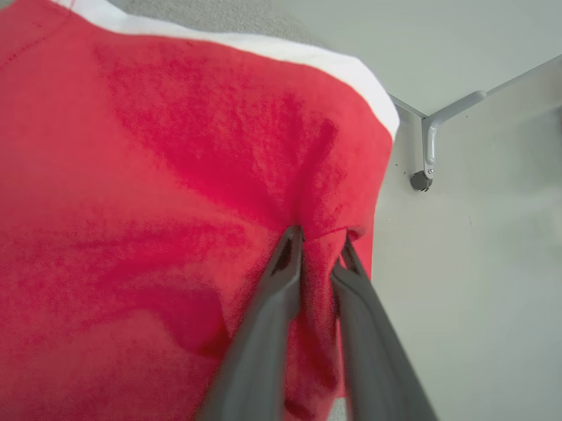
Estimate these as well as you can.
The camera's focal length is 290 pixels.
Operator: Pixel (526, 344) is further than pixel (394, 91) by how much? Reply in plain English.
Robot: Pixel (526, 344) sits 28.2 cm further back.
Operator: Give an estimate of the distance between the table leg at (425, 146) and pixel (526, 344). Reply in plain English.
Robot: Estimated: 90.4 cm.
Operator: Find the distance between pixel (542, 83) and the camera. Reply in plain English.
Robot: It's roughly 188.3 cm from the lens.
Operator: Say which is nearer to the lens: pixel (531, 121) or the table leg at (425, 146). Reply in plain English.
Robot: The table leg at (425, 146), I think.
